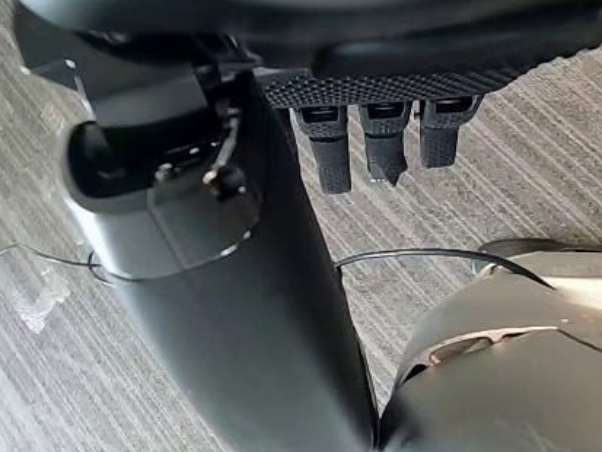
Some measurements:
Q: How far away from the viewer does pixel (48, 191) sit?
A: Around 85.4 cm
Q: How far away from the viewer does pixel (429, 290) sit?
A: Around 57.5 cm
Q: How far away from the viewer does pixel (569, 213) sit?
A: Around 53.0 cm
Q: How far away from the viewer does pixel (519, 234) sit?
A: Around 55.3 cm
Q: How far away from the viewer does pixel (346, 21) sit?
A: Around 4.6 cm
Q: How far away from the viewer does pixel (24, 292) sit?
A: Around 90.9 cm
